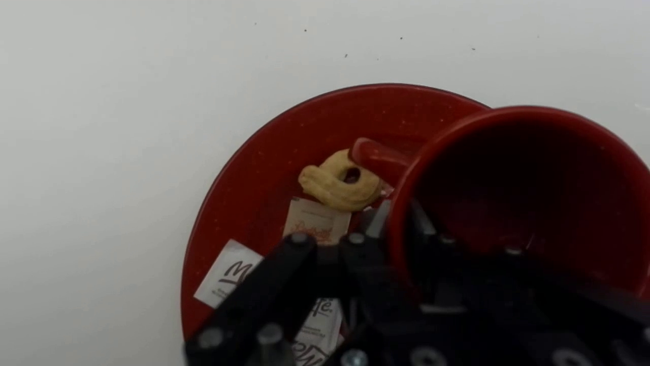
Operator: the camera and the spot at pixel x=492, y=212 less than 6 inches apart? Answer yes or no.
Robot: no
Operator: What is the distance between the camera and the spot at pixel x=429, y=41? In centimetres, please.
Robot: Looks like 27.5 centimetres.
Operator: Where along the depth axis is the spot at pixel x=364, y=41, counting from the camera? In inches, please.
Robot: 11.0 inches from the camera.
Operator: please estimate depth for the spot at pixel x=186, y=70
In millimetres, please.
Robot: Approximately 286 millimetres.
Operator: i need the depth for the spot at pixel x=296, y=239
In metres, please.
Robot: Roughly 0.128 metres.
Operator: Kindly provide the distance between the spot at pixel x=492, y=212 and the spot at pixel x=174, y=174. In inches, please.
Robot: The distance is about 8.4 inches.
